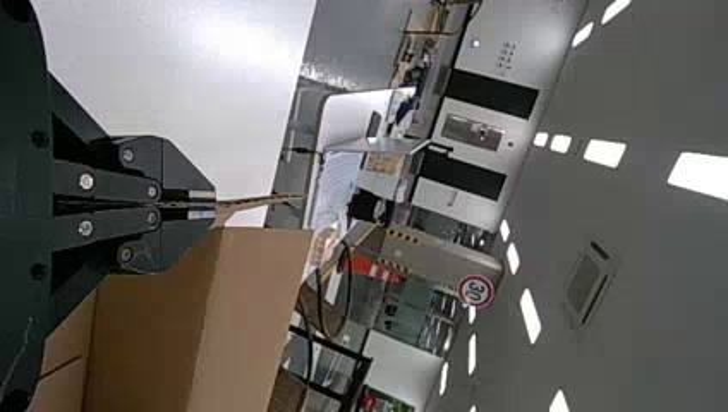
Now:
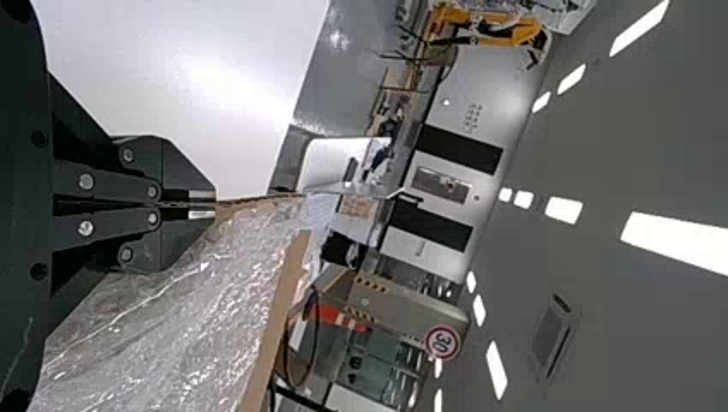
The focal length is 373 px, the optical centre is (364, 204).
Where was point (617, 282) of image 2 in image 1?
[661, 227]
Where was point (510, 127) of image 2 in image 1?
[547, 66]
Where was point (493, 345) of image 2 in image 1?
[527, 293]
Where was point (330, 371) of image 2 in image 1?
[367, 319]
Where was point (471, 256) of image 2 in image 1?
[504, 205]
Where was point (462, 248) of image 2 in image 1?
[496, 196]
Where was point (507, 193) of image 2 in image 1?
[543, 137]
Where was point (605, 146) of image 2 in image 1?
[654, 80]
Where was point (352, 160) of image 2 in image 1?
[375, 114]
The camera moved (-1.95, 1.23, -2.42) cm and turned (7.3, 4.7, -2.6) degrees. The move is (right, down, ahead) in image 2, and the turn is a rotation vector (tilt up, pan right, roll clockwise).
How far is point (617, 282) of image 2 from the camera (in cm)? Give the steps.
In image 1: (661, 227)
Lens distortion: small
Without the rotation = (661, 227) rotated by (-7.3, -4.7, 2.6) degrees = (616, 285)
Shift in y = 285 - 282 = 3 px, too small to triangulate
Estimated depth ≈ 309.6 cm
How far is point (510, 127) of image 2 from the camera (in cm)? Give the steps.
In image 1: (547, 66)
Lens distortion: small
Without the rotation = (547, 66) rotated by (-7.3, -4.7, 2.6) degrees = (509, 129)
Shift in y = 129 - 127 = 2 px, too small to triangulate
Estimated depth ≈ 972.9 cm
